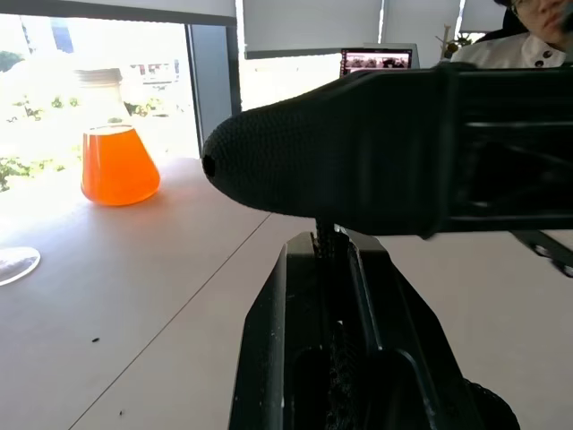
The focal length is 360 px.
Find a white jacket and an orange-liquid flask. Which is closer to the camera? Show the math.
White jacket: pixel (522, 51), depth: about 84.8 cm
Orange-liquid flask: pixel (120, 175), depth: about 46.2 cm
Depths: 46.2 < 84.8
Closer: orange-liquid flask
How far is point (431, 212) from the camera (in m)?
0.063
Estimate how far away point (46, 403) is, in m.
0.214
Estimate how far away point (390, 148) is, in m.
0.061
